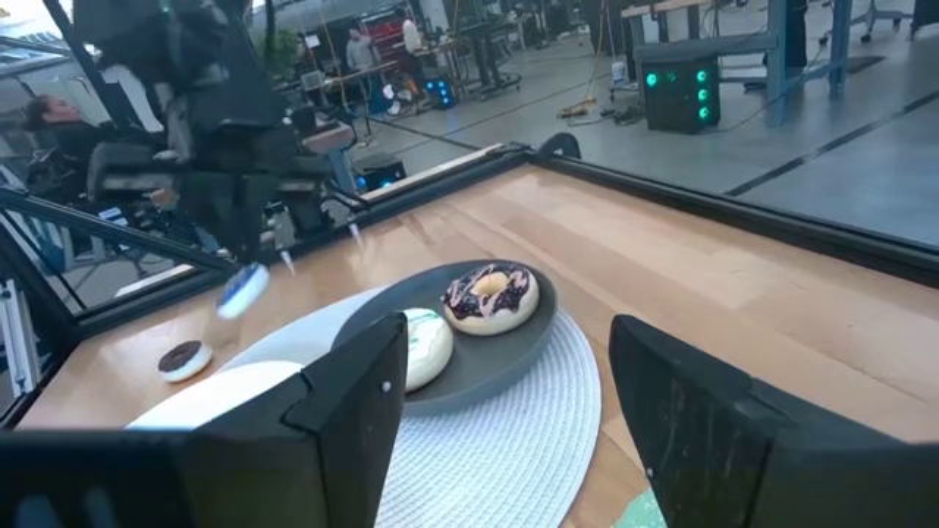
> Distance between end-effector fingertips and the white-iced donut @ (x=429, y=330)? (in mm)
253 mm
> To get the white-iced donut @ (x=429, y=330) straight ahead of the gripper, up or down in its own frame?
down
